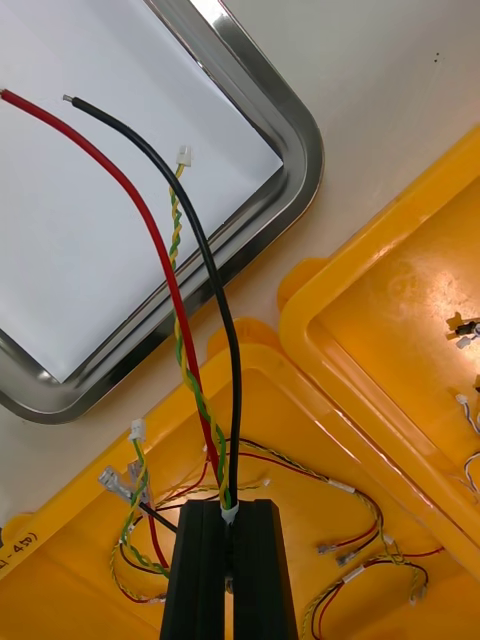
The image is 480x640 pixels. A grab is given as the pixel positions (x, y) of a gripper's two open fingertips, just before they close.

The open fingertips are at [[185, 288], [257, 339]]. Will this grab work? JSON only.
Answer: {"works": false, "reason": "blocked"}

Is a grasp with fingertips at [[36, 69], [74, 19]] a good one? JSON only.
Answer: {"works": false, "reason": "misses"}

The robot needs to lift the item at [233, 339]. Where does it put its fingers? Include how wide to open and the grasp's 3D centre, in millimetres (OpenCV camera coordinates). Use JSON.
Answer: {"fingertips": [[158, 203], [198, 170]], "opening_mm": 27, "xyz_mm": [-28, -70, 207]}

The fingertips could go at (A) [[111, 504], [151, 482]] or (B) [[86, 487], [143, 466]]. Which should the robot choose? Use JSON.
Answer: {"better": "B", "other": "slips"}

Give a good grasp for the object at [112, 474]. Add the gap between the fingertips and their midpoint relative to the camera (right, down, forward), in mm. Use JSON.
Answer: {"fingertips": [[96, 489], [137, 466]], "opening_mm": 31, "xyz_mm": [-67, 93, 230]}

